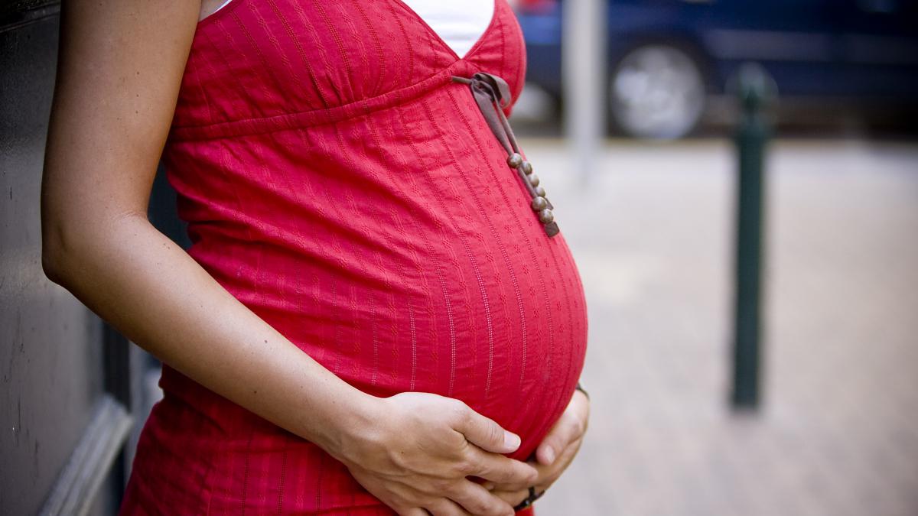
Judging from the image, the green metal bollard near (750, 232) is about 3.2 feet long.
